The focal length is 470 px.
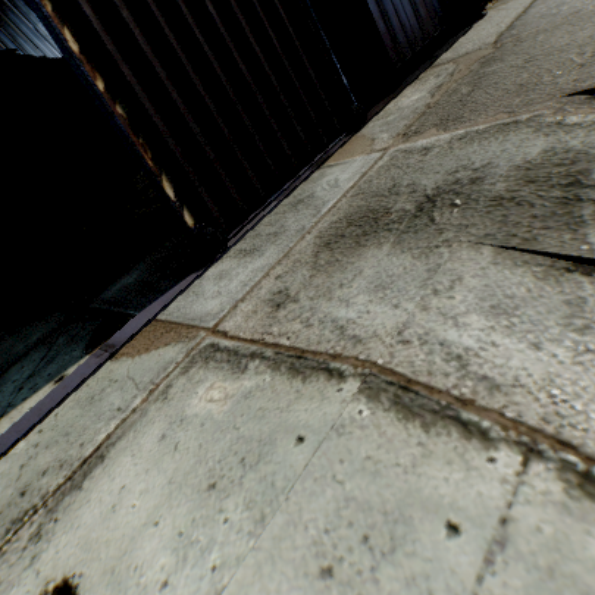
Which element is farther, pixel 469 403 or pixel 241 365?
pixel 241 365

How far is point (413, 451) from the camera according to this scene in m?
3.03

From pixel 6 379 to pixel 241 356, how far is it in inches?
193

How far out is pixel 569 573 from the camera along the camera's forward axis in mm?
2462

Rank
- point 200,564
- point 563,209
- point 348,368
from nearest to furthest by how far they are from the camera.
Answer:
point 200,564 → point 348,368 → point 563,209

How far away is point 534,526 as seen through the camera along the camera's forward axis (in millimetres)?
2624

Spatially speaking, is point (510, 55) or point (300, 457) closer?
point (300, 457)

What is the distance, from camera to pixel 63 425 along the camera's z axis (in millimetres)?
5128

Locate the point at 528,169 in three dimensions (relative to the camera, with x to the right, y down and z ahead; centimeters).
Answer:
(231, -132, 477)

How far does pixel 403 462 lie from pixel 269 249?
383cm

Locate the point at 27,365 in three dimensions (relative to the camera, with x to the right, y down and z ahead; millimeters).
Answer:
(-4276, 1030, 7344)

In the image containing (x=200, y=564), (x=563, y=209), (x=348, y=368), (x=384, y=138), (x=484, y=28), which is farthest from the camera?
(x=484, y=28)

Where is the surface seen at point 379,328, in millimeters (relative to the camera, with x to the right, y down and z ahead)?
(639, 219, 3845)

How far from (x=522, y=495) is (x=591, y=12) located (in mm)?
8713

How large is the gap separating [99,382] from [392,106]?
743cm

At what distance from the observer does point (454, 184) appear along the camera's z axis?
17.0ft

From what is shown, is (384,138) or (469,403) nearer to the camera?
(469,403)

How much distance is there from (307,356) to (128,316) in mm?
3854

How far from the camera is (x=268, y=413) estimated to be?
3684mm

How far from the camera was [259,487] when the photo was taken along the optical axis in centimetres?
317

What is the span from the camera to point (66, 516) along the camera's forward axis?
388cm

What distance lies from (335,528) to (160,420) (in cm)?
206

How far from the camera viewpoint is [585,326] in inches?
133
